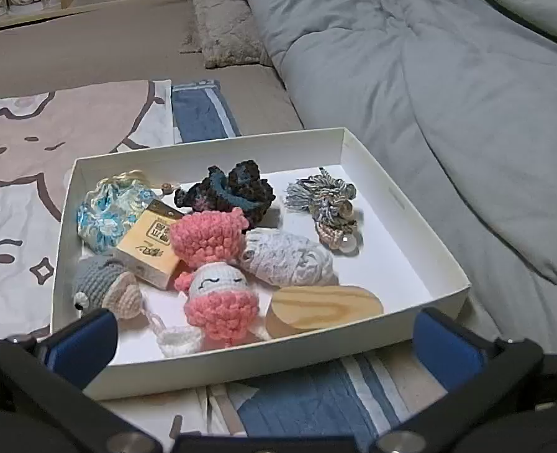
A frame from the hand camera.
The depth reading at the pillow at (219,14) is 33 in.
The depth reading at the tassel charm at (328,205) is 17 in.
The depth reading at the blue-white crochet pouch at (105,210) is 17 in.
